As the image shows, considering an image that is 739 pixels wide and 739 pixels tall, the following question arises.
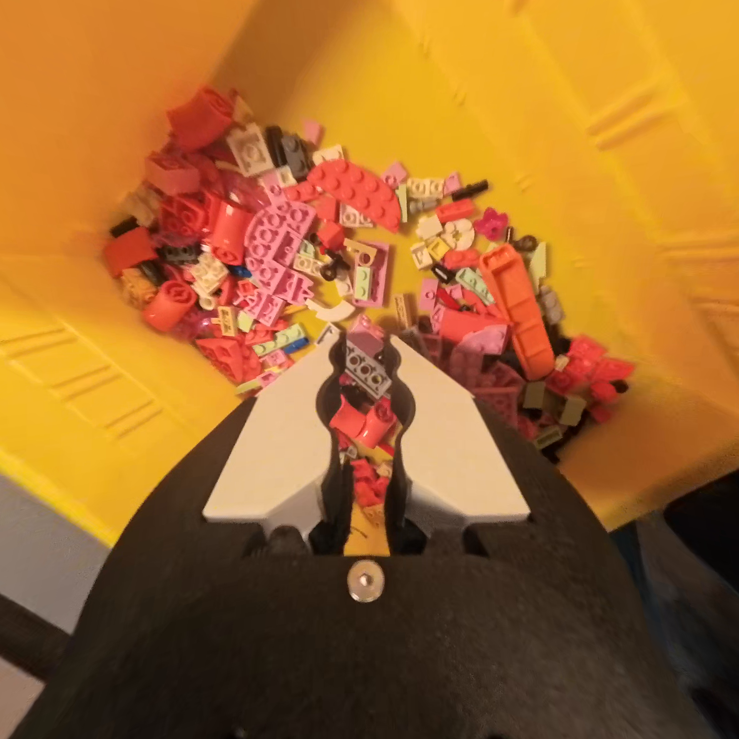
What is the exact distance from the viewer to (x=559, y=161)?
117 mm

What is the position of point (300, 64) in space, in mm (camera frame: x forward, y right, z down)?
(137, -30, -135)

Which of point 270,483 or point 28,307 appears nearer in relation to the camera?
point 270,483

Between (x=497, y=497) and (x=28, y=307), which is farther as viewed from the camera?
(x=28, y=307)

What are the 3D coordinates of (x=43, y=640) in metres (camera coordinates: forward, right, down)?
(1.538, -1.616, 1.345)

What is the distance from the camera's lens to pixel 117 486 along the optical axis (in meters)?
0.116

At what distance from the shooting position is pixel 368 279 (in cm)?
15.6

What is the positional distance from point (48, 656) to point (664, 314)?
8.874 feet

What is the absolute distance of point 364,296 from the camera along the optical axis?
15.9 cm

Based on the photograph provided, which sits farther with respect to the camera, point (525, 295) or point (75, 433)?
point (525, 295)

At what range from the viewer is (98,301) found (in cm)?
15.6

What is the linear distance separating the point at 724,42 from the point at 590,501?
0.164 meters

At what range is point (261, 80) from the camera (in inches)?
5.52

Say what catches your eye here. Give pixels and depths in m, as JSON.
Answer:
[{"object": "pink brick", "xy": [366, 331], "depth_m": 0.163}, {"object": "grey holed plate", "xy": [366, 366], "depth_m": 0.170}, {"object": "red half-round plate", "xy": [356, 192], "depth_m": 0.146}, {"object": "yellow bin", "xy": [440, 100], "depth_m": 0.137}]

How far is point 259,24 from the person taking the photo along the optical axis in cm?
13.3

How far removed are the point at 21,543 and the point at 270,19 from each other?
1.367ft

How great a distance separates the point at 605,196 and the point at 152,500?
0.166 m

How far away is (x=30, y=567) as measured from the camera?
10.92 inches
